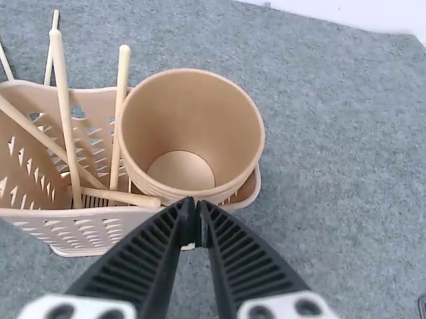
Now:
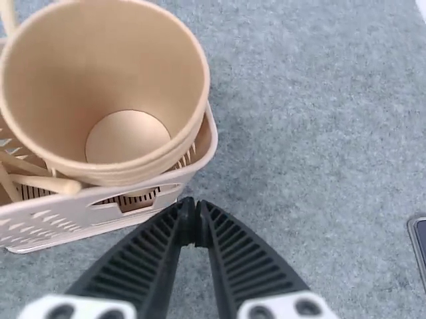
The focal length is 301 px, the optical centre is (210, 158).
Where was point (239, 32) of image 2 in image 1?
[278, 98]
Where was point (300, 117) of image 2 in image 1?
[324, 180]
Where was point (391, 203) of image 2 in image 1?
[404, 277]
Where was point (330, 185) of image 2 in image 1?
[346, 248]
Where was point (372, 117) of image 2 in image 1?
[392, 192]
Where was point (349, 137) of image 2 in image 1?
[369, 207]
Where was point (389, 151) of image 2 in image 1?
[406, 227]
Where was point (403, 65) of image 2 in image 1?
out of view
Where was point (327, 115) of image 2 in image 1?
[349, 183]
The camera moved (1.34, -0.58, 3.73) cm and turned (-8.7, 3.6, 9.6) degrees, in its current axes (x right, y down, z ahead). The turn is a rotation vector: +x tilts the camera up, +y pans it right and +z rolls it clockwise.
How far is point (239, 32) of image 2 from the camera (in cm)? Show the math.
Match in image 1: (278, 98)
Lens distortion: small
Corrected for the turn = (278, 98) rotated by (8.7, -3.6, -9.6) degrees = (246, 40)
Shift in y = 40 − 32 = 8 px, too small to triangulate
Depth by eye ≈ 36.5 cm
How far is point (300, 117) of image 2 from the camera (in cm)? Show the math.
Match in image 1: (324, 180)
Lens distortion: small
Corrected for the turn = (324, 180) rotated by (8.7, -3.6, -9.6) degrees = (302, 117)
Shift in x = 302 − 300 = 2 px, too small to triangulate
Depth by eye ≈ 34.6 cm
